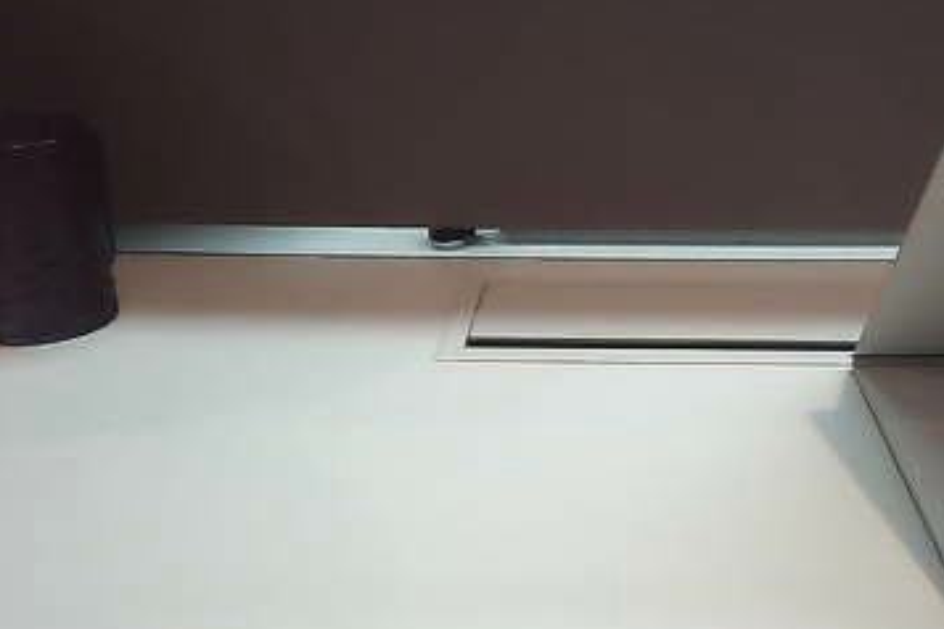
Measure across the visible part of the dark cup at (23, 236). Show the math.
Actual size ≈ 11.8 cm
Opposite edges: (8, 114), (37, 345)
Size in pixels = √((37 − 8)² + (345 − 114)²) = 233 px
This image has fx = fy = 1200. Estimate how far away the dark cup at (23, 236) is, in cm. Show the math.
Depth = focal length × actual size / size in pixels = 1200 × 11.8 / 233 = 60.8 cm
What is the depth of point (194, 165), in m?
0.697
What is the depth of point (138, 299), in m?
0.664
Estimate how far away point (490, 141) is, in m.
0.683
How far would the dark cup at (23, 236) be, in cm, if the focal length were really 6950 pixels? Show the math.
Depth = focal length × actual size / size in pixels = 6950 × 11.8 / 233 = 352.0 cm
